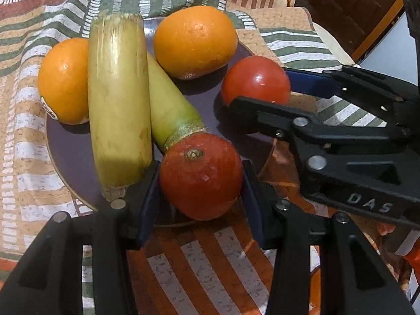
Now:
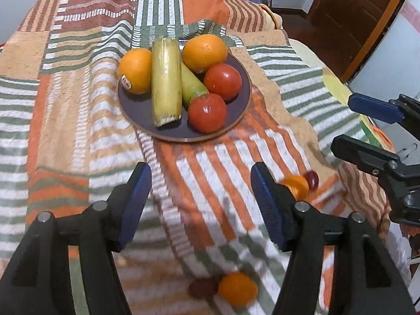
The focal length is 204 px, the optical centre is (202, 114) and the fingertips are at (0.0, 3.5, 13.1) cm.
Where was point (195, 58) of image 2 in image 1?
[176, 52]
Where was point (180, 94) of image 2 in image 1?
[147, 133]
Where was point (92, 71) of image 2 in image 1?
[18, 80]
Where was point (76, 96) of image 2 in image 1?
[3, 121]
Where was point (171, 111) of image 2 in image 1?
[128, 179]
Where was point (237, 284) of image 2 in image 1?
out of view
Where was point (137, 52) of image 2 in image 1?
[67, 47]
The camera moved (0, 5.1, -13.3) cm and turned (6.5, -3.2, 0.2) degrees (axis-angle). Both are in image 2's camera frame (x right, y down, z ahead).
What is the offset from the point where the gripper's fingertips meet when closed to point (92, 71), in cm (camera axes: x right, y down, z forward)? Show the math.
In image 1: (18, 80)
Lens distortion: too large to triangulate
Depth ≈ 28.0 cm
Right of the camera ≈ -17.0 cm
Down from the camera ≈ -6.6 cm
Offset = (right, down, depth) − fingertips = (-17.0, -6.6, 28.0) − (0.0, 3.5, 13.1) = (-17.0, -10.1, 14.9) cm
Is that point where the fingertips would close? no
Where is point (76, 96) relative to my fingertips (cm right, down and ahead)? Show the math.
In image 1: (3, 121)
Lens distortion: too large to triangulate
Depth ≈ 27.7 cm
Right of the camera ≈ -19.8 cm
Down from the camera ≈ -2.7 cm
Offset = (right, down, depth) − fingertips = (-19.8, -2.7, 27.7) − (0.0, 3.5, 13.1) = (-19.8, -6.2, 14.6) cm
Is that point where the fingertips would close? no
